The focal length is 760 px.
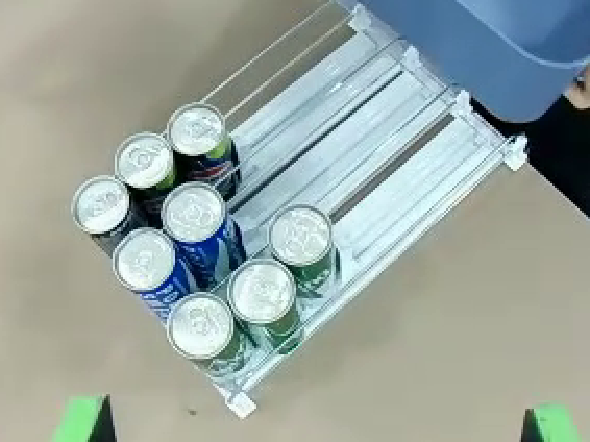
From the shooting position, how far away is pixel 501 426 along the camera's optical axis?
0.649 metres

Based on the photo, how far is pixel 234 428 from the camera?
2.197 feet

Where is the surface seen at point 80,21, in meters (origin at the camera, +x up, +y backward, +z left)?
(0.236, -0.847, 0.256)

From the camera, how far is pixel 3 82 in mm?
828

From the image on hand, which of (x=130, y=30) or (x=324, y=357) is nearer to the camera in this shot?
(x=324, y=357)

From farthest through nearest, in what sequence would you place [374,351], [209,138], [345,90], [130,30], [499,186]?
[130,30] → [345,90] → [499,186] → [374,351] → [209,138]

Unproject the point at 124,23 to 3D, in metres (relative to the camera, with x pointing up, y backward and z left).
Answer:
(0.229, -0.841, 0.200)

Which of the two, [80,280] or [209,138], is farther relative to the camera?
[80,280]

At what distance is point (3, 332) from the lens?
720mm

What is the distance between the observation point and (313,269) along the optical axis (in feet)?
1.922

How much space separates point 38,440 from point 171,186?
28.2cm

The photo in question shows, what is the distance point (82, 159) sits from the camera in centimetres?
78.1

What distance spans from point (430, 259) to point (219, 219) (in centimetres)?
22.5

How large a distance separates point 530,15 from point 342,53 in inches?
10.51

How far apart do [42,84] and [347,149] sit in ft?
1.176

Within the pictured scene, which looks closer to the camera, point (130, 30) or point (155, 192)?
point (155, 192)

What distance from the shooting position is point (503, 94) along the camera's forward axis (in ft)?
1.685

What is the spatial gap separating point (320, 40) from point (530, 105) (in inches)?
13.69

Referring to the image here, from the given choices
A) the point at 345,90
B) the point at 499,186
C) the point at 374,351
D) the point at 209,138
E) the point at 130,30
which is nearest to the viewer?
the point at 209,138

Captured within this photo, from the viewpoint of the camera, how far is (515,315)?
68.3cm

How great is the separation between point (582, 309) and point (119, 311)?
0.447 metres

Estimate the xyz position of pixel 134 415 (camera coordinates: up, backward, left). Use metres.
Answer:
(-0.183, -0.681, 0.151)

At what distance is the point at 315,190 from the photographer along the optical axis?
2.426 ft
